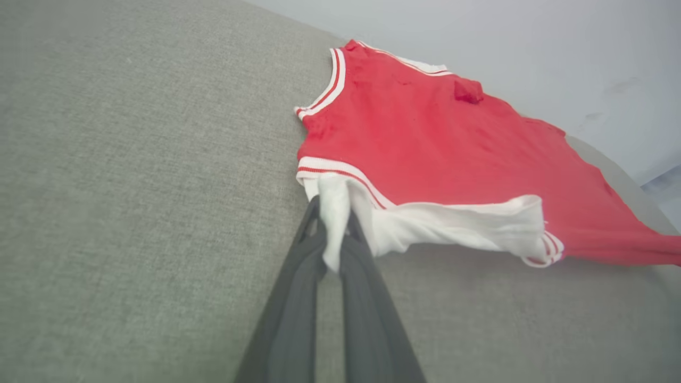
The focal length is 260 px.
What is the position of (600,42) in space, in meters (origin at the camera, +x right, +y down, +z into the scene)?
(0.590, -0.309, 0.562)

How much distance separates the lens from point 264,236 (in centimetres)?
15.3

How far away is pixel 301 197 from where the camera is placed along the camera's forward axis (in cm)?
17.7

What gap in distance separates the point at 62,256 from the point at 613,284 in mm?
425

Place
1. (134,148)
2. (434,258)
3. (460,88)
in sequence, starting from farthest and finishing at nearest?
(460,88)
(434,258)
(134,148)

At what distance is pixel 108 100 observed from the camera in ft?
0.58

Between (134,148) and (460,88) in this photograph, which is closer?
(134,148)

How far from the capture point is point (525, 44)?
577 millimetres

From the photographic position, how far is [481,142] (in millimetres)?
303

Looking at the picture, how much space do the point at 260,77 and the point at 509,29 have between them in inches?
23.10

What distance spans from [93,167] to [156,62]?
0.372 ft

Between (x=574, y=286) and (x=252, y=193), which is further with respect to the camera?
(x=574, y=286)

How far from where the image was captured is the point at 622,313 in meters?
0.23

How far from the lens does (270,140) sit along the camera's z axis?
0.650 ft

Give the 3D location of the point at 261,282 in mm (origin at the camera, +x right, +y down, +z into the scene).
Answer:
(-41, 55, 140)

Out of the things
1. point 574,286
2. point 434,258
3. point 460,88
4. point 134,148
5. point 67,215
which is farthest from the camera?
point 460,88

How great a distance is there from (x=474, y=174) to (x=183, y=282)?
0.830 ft

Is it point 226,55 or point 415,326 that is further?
point 226,55

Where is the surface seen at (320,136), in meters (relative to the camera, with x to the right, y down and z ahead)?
(-0.015, -0.035, 0.209)

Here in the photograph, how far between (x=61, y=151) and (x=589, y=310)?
15.95 inches

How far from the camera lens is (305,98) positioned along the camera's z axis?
0.25m

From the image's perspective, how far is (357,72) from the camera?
294mm

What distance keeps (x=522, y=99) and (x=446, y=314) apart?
2.351ft
